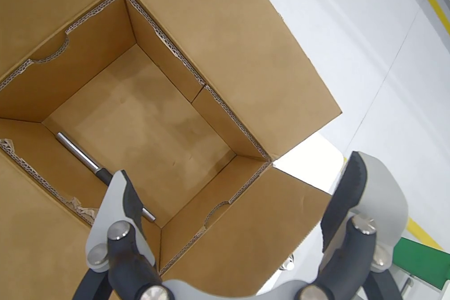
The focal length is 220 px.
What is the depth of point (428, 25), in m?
1.572
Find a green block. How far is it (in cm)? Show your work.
Position in the image: (439, 268)
Endpoints: (429, 284), (440, 250)
Size in the image = sqrt((440 - 429)**2 + (284 - 250)**2) = 36 px
Actual size ~ 21.5 cm
Distance from the camera = focal length * actual size / size in the image = 220 * 21.5 / 36 = 131.4 cm
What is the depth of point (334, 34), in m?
1.284
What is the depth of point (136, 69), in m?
0.395
